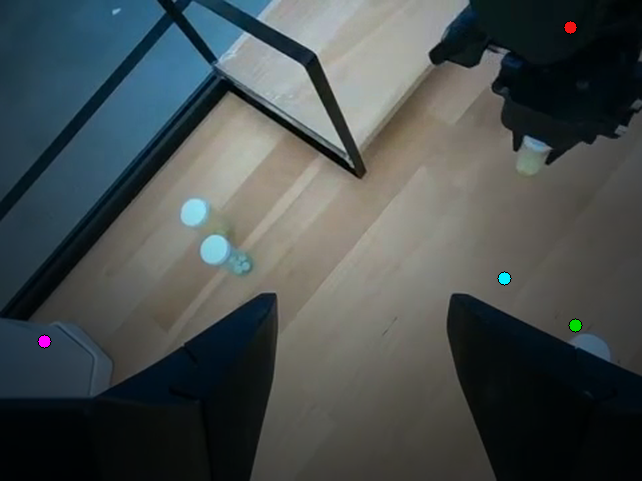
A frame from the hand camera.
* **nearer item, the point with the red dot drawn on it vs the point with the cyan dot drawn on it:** The point with the red dot drawn on it
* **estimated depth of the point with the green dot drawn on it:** 35 centimetres
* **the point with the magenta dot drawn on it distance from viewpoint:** 38 centimetres
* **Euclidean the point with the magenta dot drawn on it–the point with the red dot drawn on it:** 45 centimetres
